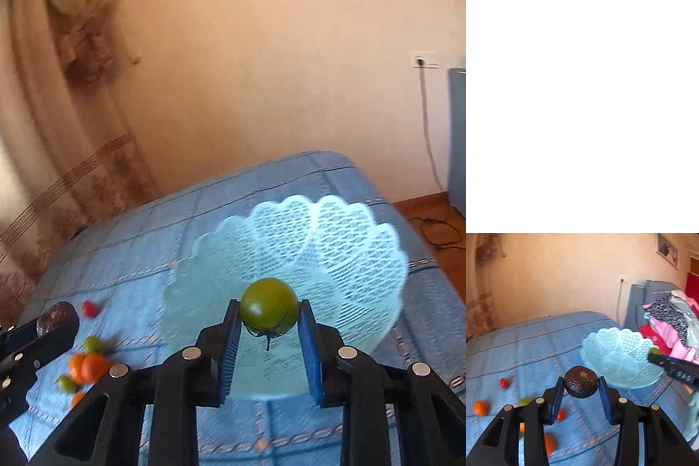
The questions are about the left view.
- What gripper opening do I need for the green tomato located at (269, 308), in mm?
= 30
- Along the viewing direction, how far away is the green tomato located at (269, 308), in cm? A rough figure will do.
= 11
